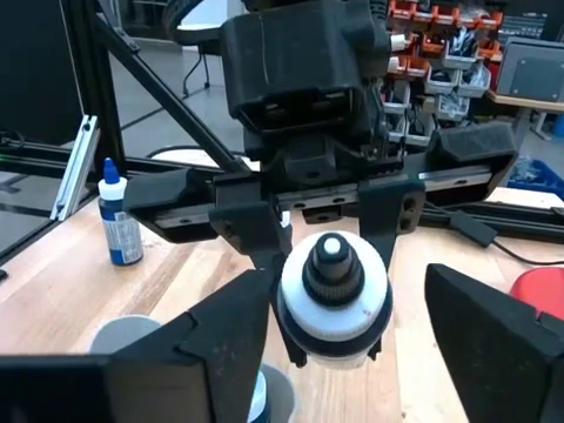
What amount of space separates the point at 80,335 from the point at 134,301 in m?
0.054

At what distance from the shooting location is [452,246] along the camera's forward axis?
0.483 meters

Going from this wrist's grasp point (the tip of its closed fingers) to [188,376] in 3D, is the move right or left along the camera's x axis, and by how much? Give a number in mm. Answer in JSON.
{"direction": "left", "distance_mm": 32}

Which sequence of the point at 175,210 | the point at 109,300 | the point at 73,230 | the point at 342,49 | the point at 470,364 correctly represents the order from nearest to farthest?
the point at 470,364 < the point at 342,49 < the point at 175,210 < the point at 109,300 < the point at 73,230

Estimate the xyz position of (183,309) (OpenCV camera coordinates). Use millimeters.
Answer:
(-94, 95, 373)

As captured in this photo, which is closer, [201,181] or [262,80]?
[262,80]

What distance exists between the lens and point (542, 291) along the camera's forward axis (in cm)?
36.8

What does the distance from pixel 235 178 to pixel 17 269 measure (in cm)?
36.1

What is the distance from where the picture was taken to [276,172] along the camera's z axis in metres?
0.180

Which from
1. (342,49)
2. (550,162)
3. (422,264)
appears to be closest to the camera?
(342,49)

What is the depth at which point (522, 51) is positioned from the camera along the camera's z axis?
174.5 cm

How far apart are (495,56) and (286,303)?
2.217 m

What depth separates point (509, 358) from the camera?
6.5 centimetres

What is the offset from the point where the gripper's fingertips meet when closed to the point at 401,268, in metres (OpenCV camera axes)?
(0.123, 0.048, 0.333)

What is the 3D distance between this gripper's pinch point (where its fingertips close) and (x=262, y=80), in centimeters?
7.5

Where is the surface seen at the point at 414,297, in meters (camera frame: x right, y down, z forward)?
(0.143, 0.093, 0.396)

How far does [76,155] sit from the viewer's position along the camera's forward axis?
1.770 ft

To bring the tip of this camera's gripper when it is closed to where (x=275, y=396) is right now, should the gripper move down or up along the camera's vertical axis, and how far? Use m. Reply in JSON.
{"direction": "down", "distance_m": 0.083}

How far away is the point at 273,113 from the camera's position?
0.145 metres

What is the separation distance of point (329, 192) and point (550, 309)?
12.04 inches

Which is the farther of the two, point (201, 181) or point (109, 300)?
point (109, 300)

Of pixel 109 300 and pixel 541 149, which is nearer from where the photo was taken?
pixel 109 300

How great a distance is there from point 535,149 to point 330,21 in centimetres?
382.9

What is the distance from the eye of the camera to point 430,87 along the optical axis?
1.933m

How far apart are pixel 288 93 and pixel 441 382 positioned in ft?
0.931

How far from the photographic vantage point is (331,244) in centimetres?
9.3

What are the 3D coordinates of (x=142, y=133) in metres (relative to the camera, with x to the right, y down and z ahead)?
(-1.125, -0.638, 3.181)
